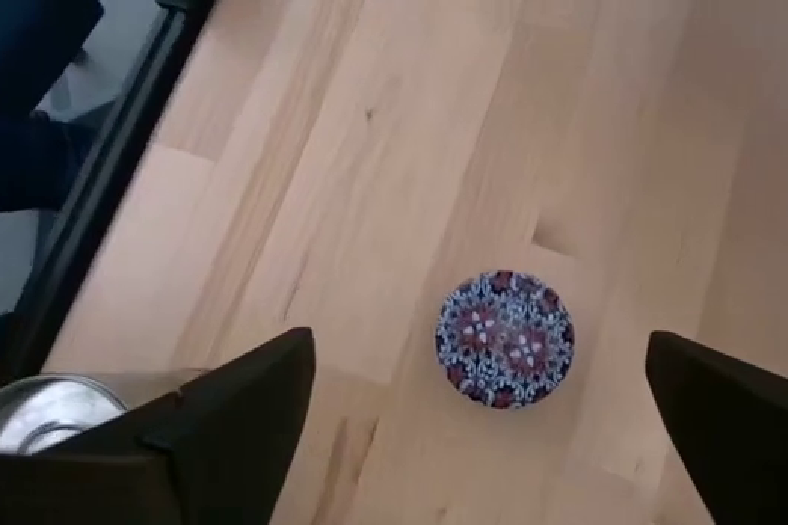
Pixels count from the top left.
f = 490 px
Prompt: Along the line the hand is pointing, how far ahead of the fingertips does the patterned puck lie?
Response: Close to 3.8 in.

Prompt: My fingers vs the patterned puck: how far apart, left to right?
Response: Estimate: 0.7 in right.

